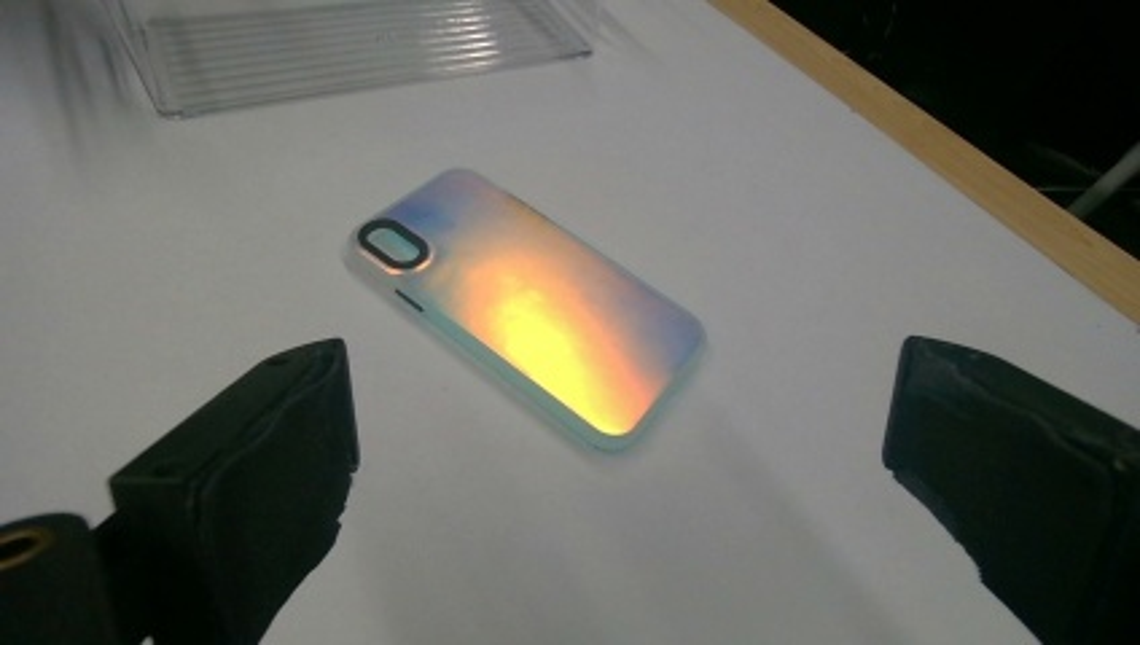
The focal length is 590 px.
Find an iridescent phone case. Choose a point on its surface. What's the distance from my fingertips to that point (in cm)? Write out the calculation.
Where the fingertips would meet: at (615, 356), depth ≈ 11.2 cm
Iridescent phone case: at (592, 342), depth ≈ 23.8 cm
Ahead = object depth − fingertip depth = 23.8 − 11.2 = 12.6 cm
Right of the fingertips ≈ 0.1 cm
Down from the fingertips ≈ 0.2 cm
Distance = √(ahead² + right² + down²) = √(12.6² + 0.1² + 0.2²) = 12.6 cm
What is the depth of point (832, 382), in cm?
24.7
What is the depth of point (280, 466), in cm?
6.8
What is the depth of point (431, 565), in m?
0.18
